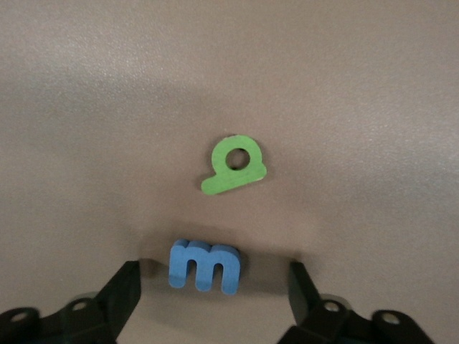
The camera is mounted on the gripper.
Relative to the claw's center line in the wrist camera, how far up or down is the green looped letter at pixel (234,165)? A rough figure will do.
up 7 cm
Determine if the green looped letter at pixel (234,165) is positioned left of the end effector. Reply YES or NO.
NO
